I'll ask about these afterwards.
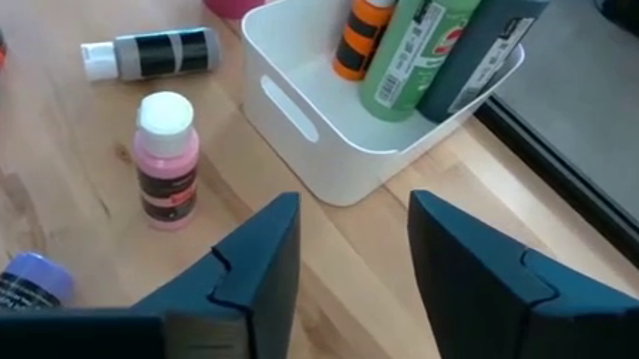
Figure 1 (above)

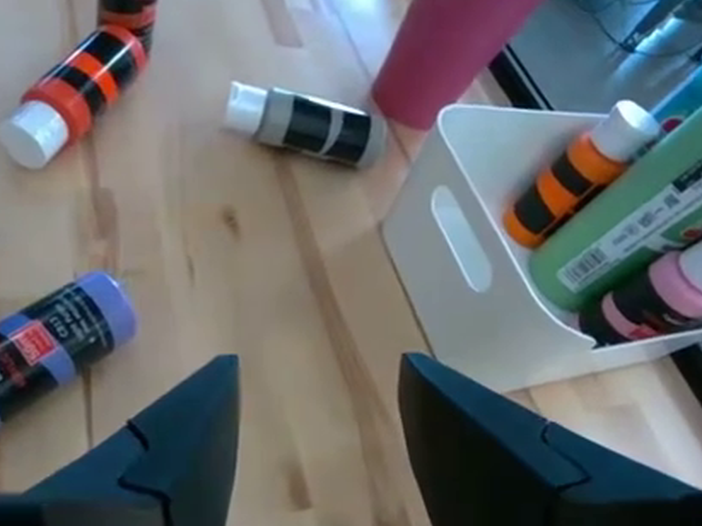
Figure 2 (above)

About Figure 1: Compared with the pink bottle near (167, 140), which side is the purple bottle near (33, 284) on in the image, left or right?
left

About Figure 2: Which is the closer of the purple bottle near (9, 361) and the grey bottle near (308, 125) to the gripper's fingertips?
purple bottle

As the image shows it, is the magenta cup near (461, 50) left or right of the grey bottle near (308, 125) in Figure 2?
right

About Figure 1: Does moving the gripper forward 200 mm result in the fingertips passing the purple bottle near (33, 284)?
Yep.

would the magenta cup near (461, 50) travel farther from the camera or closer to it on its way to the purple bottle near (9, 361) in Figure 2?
closer

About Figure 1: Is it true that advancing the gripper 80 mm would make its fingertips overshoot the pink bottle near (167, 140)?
Nope.

